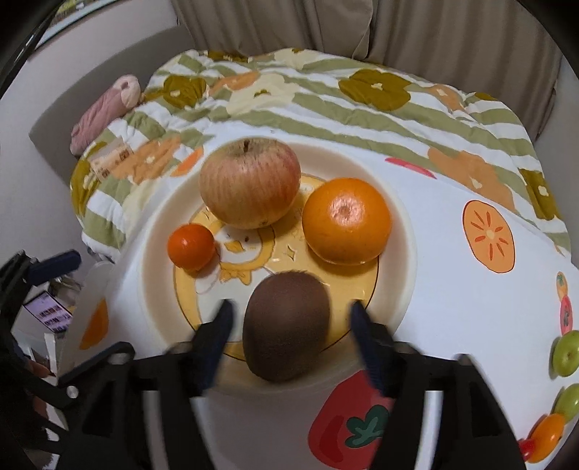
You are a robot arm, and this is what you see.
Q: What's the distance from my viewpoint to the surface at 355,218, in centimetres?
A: 12.3 cm
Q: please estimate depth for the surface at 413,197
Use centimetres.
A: 18.4 cm
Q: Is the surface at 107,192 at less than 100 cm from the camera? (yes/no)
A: yes
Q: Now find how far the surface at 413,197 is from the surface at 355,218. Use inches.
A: 4.2 in
